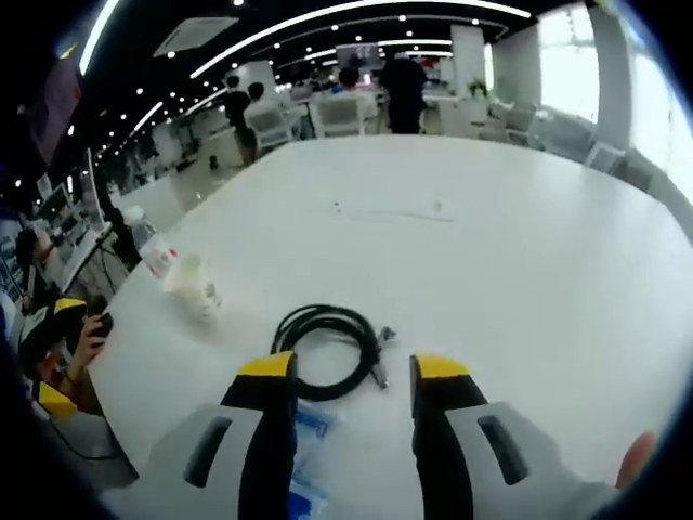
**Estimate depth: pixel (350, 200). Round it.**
18 inches

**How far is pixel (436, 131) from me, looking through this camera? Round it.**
100 inches

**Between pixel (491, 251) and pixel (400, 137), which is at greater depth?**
pixel (400, 137)

